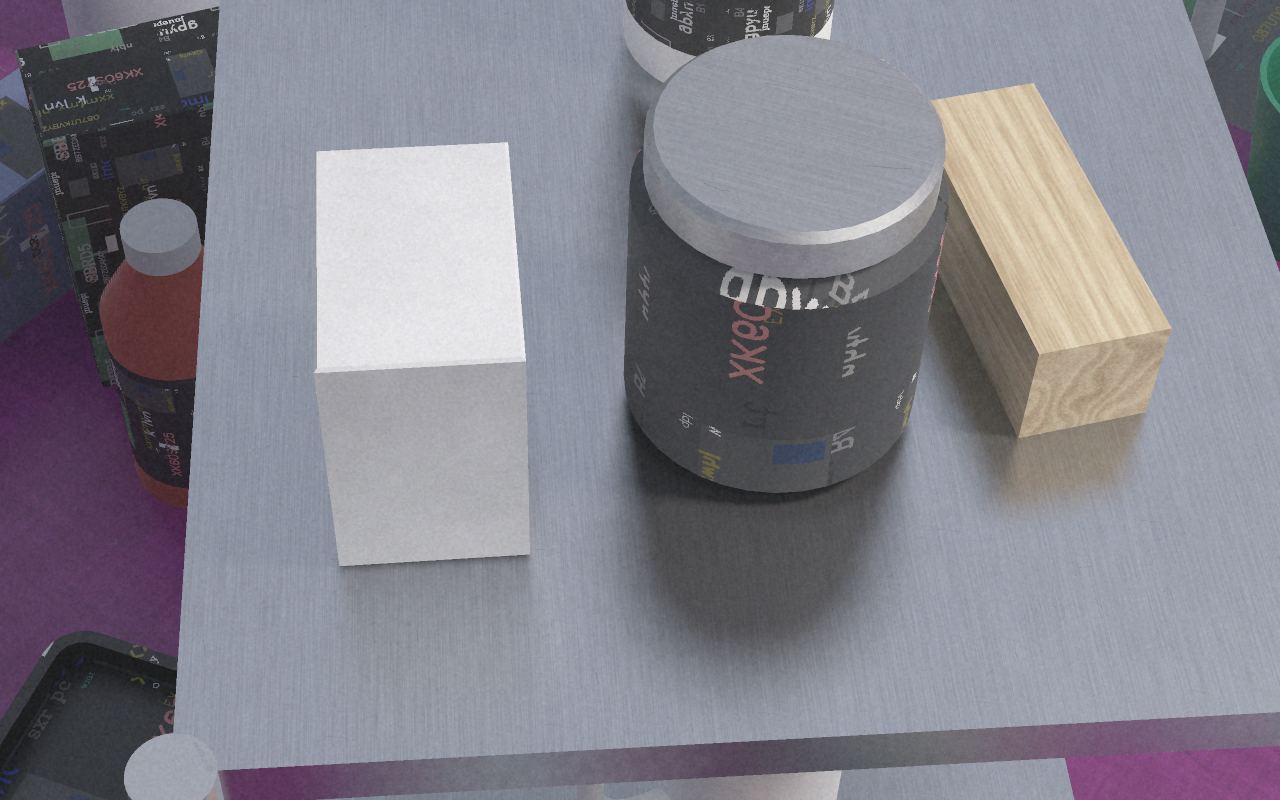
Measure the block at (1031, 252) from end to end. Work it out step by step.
Real span ≈ 10.0 cm
Endpoints: (955, 96), (1112, 418)
Apparent span = √((1112 - 955)² + (418 - 96)²) = 358 px
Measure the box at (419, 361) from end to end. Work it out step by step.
Real span ≈ 10.1 cm
Endpoints: (409, 147), (429, 560)
Apparent span = √((429 - 409)² + (560 - 147)²) = 413 px
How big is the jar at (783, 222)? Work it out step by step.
Real span ≈ 11.2 cm
Endpoints: (735, 487), (818, 38)
Apparent span = √((818 - 735)² + (487 - 38)²) = 457 px
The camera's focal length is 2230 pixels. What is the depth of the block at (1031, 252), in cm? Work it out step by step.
Depth = focal length · real span / apparent span = 2230 · 10.0 / 358 = 62.3 cm
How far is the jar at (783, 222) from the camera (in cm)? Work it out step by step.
Depth = focal length · real span / apparent span = 2230 · 11.2 / 457 = 54.7 cm
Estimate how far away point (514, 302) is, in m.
0.51
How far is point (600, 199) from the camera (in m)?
0.63
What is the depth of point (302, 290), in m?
0.61
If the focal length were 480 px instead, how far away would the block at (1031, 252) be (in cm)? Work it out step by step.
Depth = focal length · real span / apparent span = 480 · 10.0 / 358 = 13.4 cm
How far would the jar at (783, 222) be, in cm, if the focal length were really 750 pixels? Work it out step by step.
Depth = focal length · real span / apparent span = 750 · 11.2 / 457 = 18.4 cm
